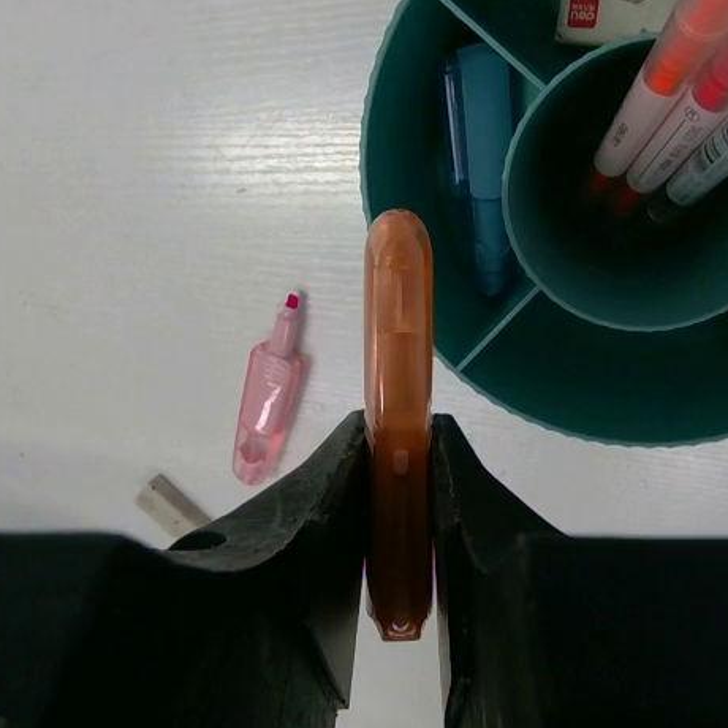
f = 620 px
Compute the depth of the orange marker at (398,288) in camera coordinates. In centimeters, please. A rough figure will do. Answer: ~12 cm.
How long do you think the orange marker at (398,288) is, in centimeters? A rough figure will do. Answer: ~8 cm.
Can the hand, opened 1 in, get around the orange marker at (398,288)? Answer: Yep.
